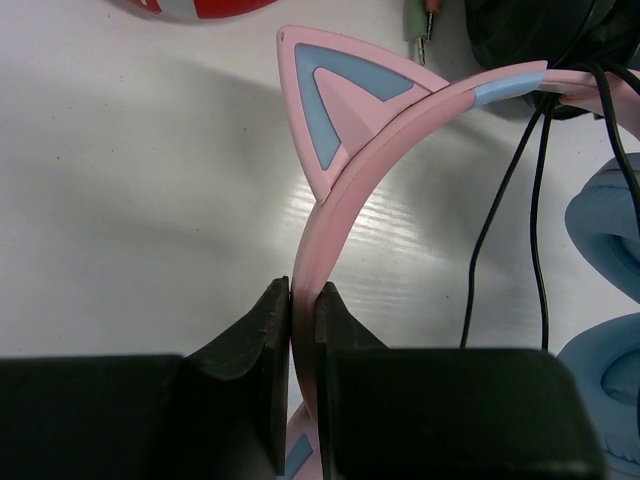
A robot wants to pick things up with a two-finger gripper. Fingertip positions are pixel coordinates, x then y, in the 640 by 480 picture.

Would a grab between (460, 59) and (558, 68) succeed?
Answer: No

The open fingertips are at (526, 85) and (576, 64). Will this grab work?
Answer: No

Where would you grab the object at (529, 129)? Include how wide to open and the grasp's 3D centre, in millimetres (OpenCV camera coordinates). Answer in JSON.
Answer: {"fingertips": [[510, 154], [548, 116]], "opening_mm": 32, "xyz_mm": [117, -60, 221]}

